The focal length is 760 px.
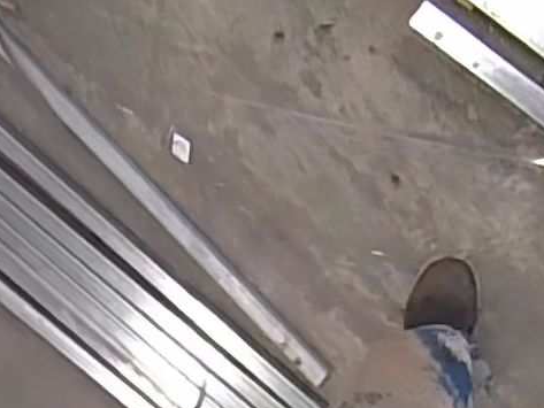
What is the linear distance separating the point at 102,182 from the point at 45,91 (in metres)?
0.172

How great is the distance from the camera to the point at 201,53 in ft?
3.872

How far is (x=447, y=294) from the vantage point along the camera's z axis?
1.032m

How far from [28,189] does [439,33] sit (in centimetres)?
72.0

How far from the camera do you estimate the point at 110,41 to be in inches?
48.22

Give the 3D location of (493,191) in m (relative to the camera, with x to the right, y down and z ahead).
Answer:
(0.320, -0.018, 1.060)

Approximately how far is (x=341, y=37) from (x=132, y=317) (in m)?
0.551

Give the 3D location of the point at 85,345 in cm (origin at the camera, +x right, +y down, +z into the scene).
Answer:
(-29.4, 22.6, 128.0)

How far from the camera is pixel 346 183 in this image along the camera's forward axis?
1.132m

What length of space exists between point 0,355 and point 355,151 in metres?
0.709

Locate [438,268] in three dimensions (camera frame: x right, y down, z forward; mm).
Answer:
(239, 91, 1063)

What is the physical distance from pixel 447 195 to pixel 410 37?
23.6 centimetres

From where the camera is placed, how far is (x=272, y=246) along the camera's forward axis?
3.886ft

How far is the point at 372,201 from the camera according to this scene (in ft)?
3.677

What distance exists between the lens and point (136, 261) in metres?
1.248

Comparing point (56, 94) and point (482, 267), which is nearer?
point (482, 267)

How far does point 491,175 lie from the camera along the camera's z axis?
41.57 inches

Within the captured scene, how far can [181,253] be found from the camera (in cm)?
121.5

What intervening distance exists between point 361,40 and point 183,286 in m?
0.472

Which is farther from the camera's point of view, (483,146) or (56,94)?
(56,94)
